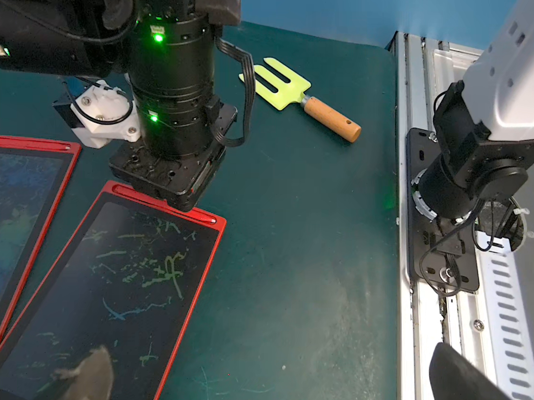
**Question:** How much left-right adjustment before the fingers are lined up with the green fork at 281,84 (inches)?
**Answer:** right by 0.6 in

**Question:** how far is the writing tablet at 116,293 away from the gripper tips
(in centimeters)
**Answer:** about 25.6 cm

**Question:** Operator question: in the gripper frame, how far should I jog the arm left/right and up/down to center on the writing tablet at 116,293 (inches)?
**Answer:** left by 5.6 in / down by 5.7 in

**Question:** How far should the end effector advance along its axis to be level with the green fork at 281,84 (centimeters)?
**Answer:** about 39.0 cm

